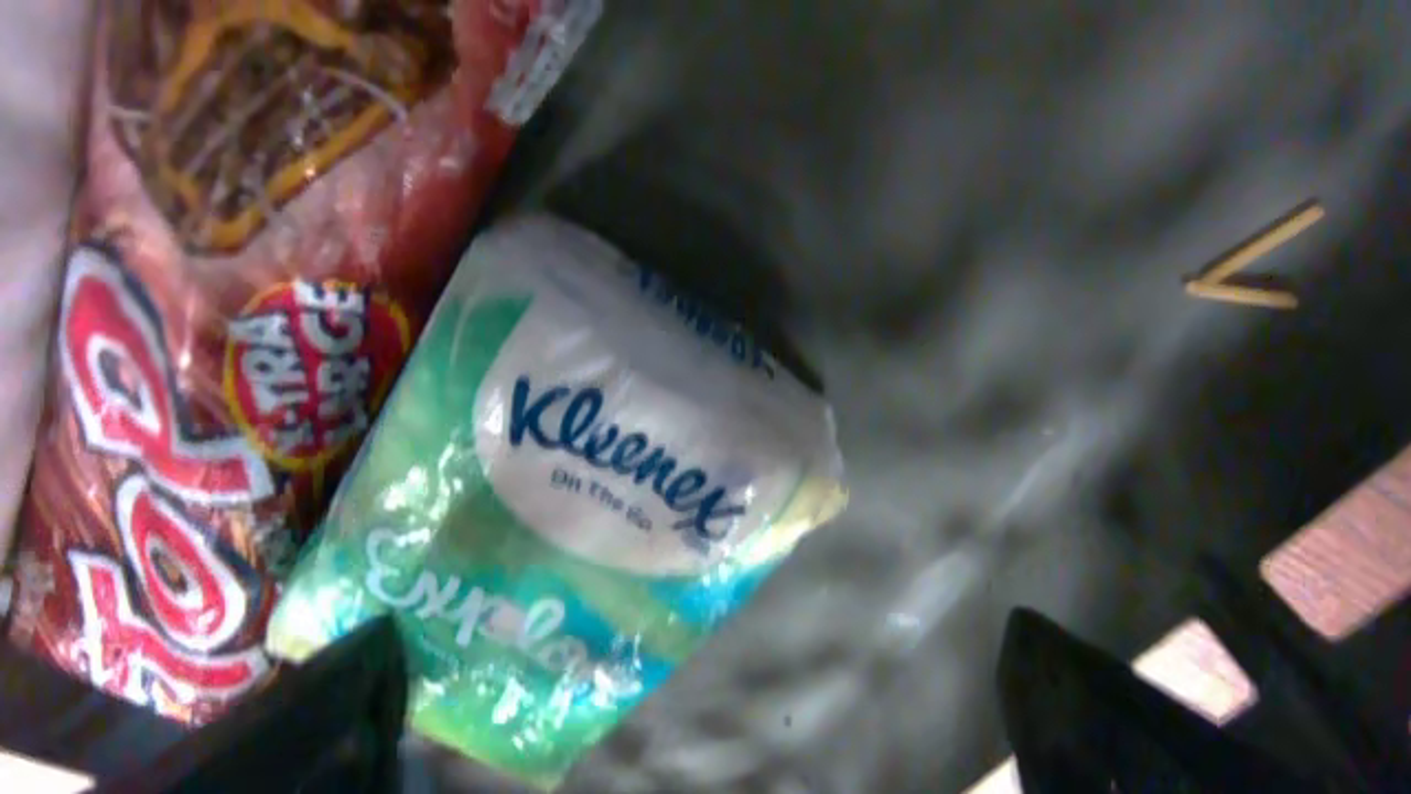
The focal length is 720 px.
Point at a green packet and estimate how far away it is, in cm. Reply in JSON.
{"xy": [596, 475], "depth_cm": 8.2}
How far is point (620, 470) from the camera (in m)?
0.082
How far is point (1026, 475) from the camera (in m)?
0.116
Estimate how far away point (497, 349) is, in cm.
8.0
